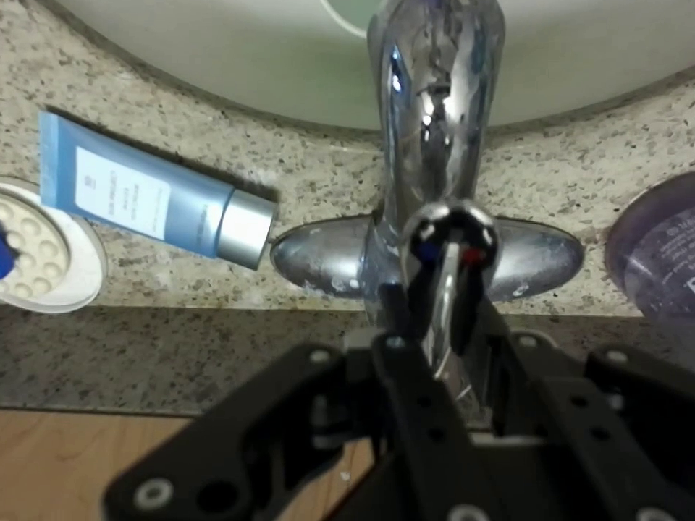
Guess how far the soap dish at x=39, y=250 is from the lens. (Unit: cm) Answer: About 29 centimetres
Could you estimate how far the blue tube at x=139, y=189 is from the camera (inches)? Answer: About 10 inches
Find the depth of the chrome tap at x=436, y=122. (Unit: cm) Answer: About 16 centimetres
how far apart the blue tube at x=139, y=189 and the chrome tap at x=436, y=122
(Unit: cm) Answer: About 15 centimetres
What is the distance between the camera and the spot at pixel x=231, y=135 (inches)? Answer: About 10 inches
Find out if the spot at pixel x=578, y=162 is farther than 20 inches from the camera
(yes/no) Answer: No
